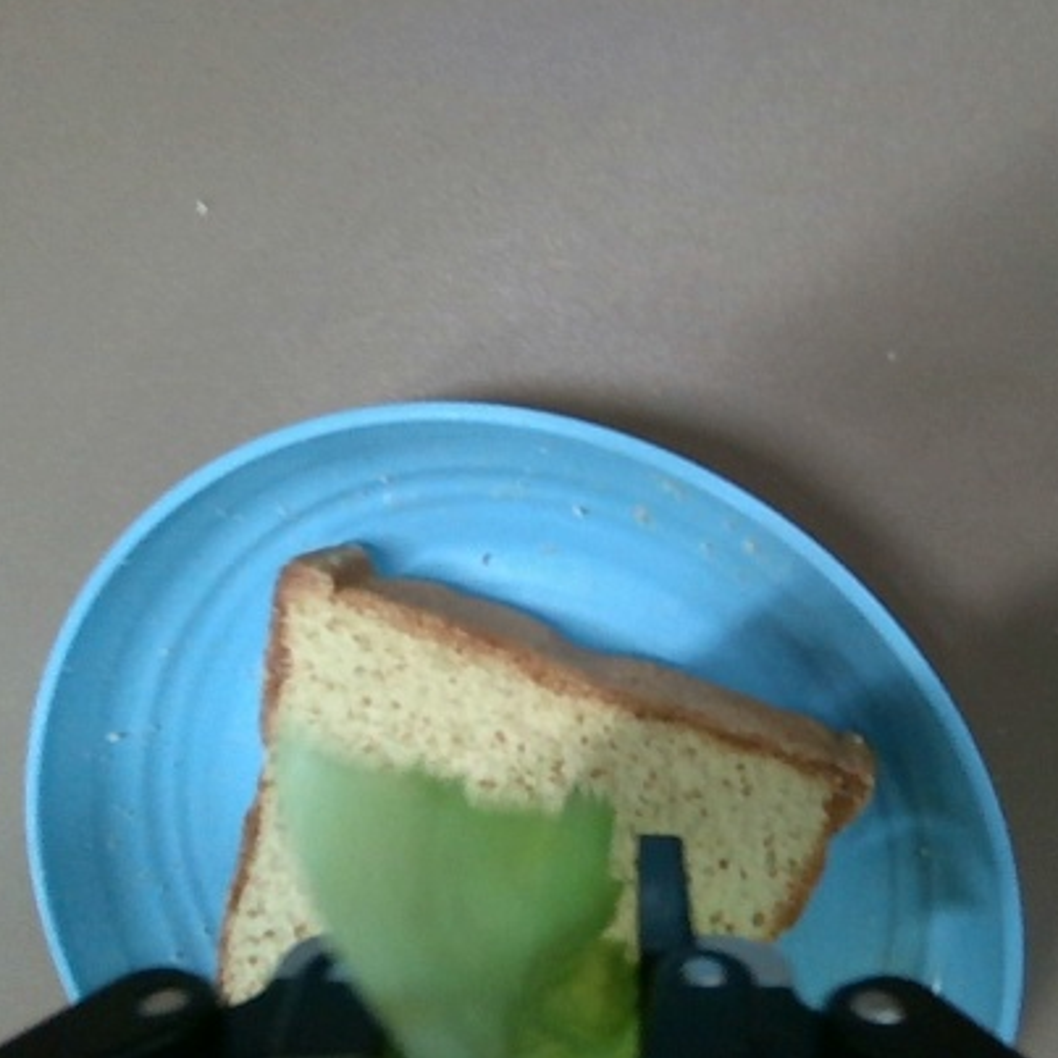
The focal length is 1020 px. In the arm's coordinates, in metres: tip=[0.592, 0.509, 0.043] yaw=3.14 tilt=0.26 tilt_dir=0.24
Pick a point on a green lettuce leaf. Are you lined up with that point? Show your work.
Green lettuce leaf: at (465, 914)
Where the gripper would land: (554, 896)
Gap right in the picture: about -0.005 m
Gap up in the picture: about 0.010 m
Picture right, in the arm's axes = (cos(yaw), sin(yaw)) = (cos(3.14), sin(3.14)) = (-1.000, 0.002)
Picture up, in the arm's axes = (-sin(yaw), cos(yaw)) = (-0.002, -1.000)
Move = gap right * picture right + gap up * picture up = -0.005 * (-1.000, 0.002) + 0.010 * (-0.002, -1.000) = (0.005, -0.010) m
New position = tip + move = (0.592, 0.509) + (0.005, -0.010) = (0.597, 0.499) m
Length of the move = sqrt(0.005^2 + (-0.010)^2) = 0.011 m
Lined up (within 0.02 m)? 0.011 < 0.02, so yes
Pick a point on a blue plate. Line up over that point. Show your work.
Blue plate: at (552, 515)
Where the gripper would land: (554, 896)
Gap right in the picture: about -0.009 m
Gap up in the picture: about 0.057 m
Picture right, in the arm's axes = (cos(yaw), sin(yaw)) = (cos(3.14), sin(3.14)) = (-1.000, 0.002)
Picture up, in the arm's axes = (-sin(yaw), cos(yaw)) = (-0.002, -1.000)
Move = gap right * picture right + gap up * picture up = -0.009 * (-1.000, 0.002) + 0.057 * (-0.002, -1.000) = (0.009, -0.057) m
New position = tip + move = (0.592, 0.509) + (0.009, -0.057) = (0.601, 0.452) m
Length of the move = sqrt(0.009^2 + (-0.057)^2) = 0.058 m
Lined up to begin with (within 0.02 m)? 0.058 >= 0.02, so no
